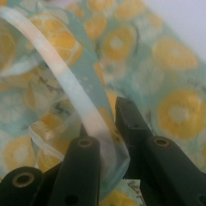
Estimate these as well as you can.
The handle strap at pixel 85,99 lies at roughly 9.0 cm from the camera.
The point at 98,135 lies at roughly 8.2 cm from the camera.
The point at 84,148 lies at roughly 6.6 cm from the camera.
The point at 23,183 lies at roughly 5.3 cm from the camera.
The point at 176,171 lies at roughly 5.5 cm from the camera.
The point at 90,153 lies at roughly 6.4 cm from the camera.
